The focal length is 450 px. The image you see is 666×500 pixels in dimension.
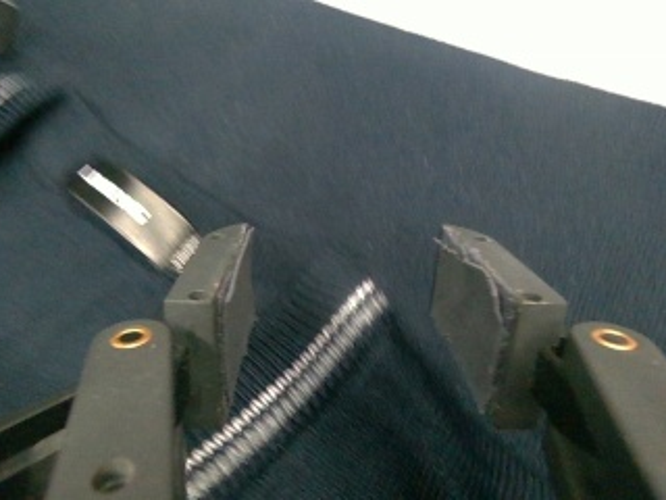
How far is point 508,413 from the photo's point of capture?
0.254ft

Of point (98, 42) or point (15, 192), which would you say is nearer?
point (15, 192)

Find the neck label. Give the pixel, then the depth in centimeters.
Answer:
(132, 213), 13.5 centimeters

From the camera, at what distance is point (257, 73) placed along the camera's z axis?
17.3cm

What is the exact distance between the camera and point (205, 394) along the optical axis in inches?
2.87

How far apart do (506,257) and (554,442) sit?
33 mm

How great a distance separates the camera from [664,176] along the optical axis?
0.140m

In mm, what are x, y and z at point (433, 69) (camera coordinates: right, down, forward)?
(37, -66, 168)

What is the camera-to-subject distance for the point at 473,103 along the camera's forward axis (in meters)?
0.159

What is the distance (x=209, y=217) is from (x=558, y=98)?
123mm

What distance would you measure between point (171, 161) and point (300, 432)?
10.0 centimetres

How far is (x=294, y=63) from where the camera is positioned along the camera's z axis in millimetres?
175

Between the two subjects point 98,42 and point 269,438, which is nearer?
point 269,438

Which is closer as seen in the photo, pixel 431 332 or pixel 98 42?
pixel 431 332

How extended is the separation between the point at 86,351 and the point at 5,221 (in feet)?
0.199

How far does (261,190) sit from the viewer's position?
0.147m

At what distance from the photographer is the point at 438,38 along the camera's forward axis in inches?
7.48

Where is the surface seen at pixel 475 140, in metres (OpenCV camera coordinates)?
(0.047, -0.036, 0.151)
